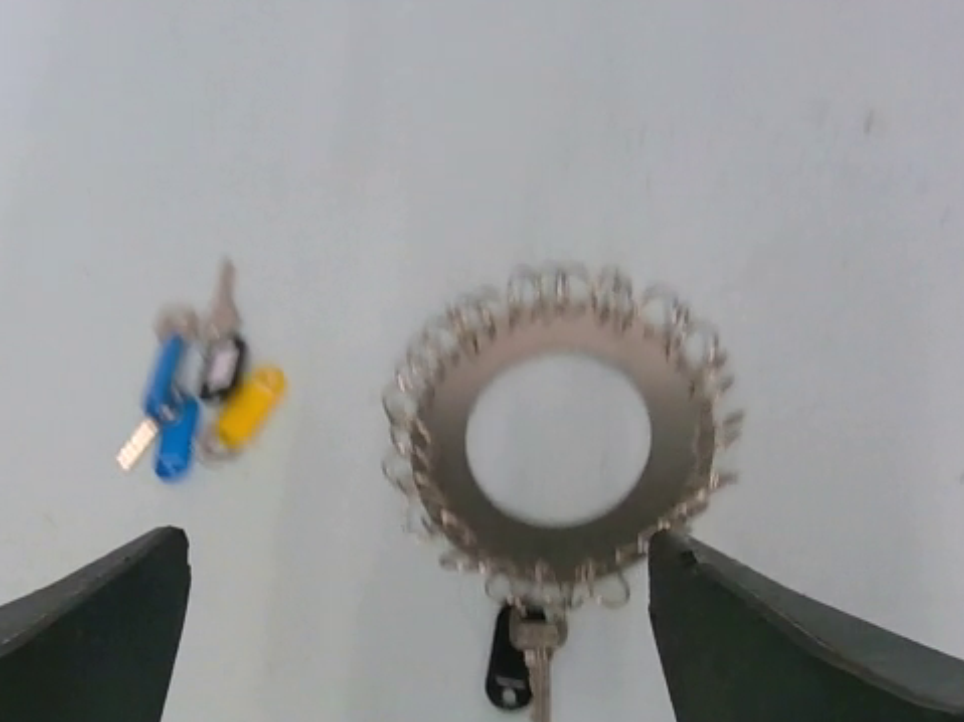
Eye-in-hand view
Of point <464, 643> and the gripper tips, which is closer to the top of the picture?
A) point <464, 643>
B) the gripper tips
B
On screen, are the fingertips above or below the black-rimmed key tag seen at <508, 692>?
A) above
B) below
A
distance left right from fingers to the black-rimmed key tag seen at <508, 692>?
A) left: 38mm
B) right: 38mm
B
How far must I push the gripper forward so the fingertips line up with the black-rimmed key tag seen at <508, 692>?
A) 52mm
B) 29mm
A
